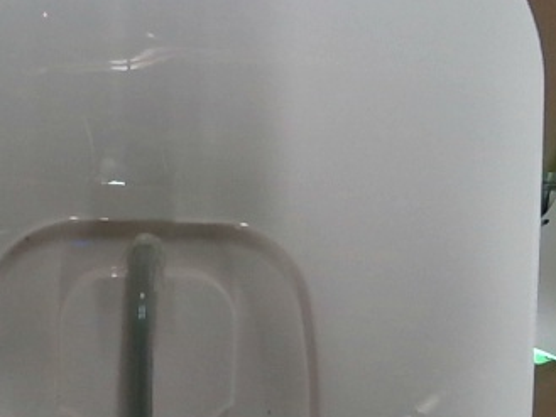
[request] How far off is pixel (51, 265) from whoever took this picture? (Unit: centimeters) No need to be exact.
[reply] It's 19 centimeters away.
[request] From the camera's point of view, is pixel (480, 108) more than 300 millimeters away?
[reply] no
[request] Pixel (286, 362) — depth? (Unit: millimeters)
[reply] I'd estimate 209 millimeters.
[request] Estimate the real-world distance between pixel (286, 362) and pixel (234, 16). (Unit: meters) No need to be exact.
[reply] I'd say 0.11 meters.
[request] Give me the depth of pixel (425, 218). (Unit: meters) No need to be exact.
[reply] Pixel (425, 218) sits about 0.21 meters away.
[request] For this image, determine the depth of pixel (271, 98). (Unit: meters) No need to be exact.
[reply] Roughly 0.20 meters from the viewpoint.
